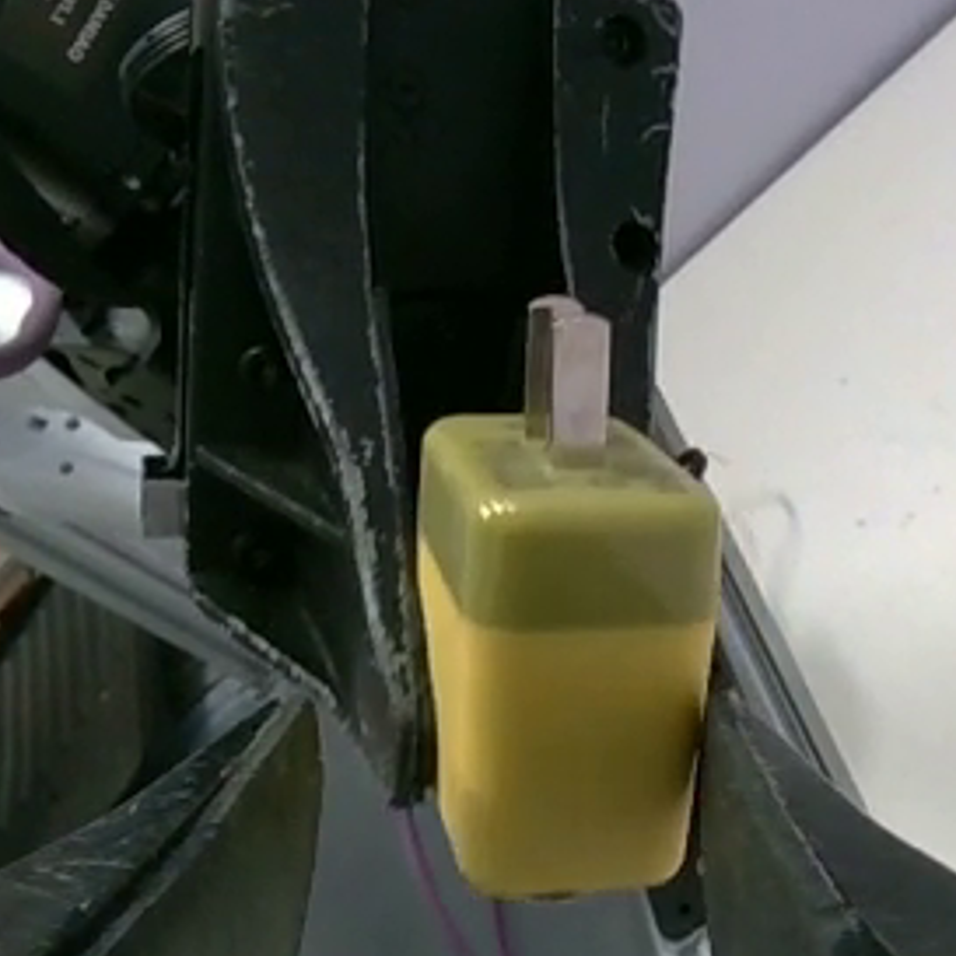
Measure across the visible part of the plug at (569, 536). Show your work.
Actual span ≈ 6.4 cm
Opposite edges: (569, 302), (569, 894)
Span in pixels = 894 - 302 = 592 px
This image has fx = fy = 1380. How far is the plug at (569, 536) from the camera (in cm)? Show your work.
Distance = focal length * actual span / span in pixels = 1380 * 6.4 / 592 = 14.9 cm
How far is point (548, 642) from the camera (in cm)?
13.9
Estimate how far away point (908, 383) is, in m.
0.619
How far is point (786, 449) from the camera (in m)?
0.655
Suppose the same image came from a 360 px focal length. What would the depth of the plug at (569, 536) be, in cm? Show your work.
Distance = focal length * actual span / span in pixels = 360 * 6.4 / 592 = 3.9 cm
